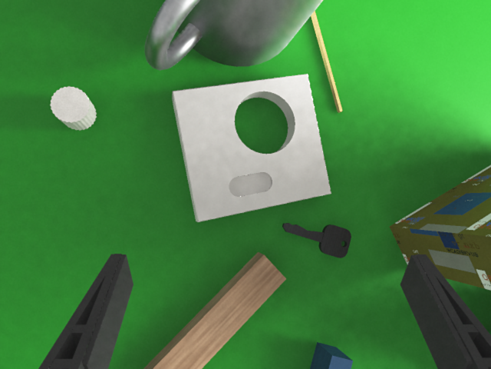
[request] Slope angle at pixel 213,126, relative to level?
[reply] around 0°
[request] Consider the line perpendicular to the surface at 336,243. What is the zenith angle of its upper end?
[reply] around 0°
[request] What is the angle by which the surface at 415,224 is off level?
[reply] around 90°
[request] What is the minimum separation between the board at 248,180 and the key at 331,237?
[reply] around 1.3 centimeters
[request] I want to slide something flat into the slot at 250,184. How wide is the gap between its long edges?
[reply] around 1.2 centimeters
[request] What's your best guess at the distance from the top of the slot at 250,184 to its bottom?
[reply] around 0.3 centimeters
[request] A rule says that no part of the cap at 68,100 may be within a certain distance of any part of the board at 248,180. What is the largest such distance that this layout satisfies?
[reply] around 4.3 centimeters
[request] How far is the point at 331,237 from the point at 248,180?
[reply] around 6.5 centimeters
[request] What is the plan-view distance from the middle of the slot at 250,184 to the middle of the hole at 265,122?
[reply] around 3.7 centimeters
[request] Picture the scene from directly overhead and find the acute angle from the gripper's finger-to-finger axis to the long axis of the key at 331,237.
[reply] around 17°
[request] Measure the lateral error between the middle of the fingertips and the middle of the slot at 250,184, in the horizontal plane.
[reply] around 3.7 centimeters
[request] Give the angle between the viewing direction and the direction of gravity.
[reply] around 13°
